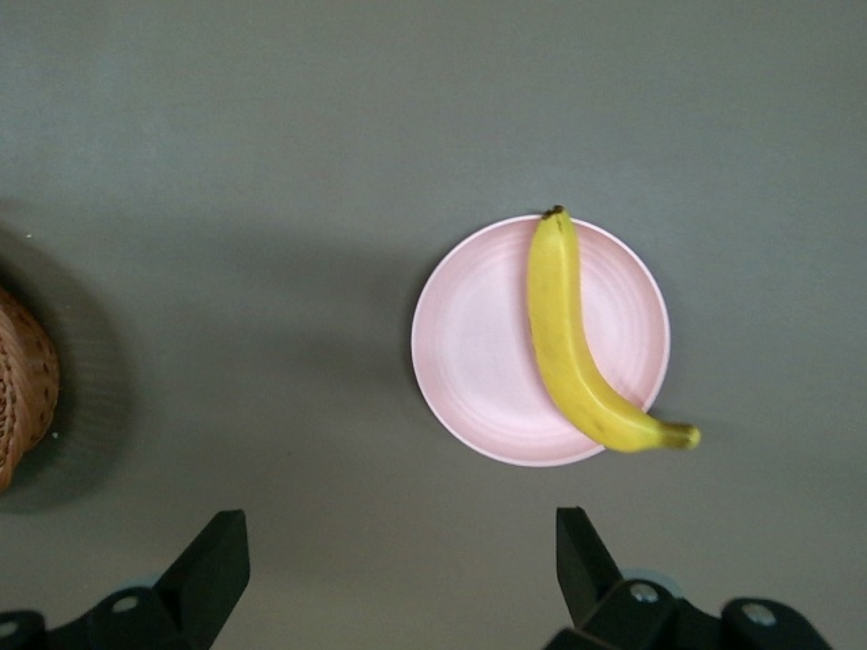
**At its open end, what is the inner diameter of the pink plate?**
18cm.

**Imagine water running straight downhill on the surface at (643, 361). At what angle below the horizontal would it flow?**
20°.

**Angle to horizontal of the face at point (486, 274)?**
10°.

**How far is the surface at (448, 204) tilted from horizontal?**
0°.

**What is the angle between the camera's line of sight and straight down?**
9°.

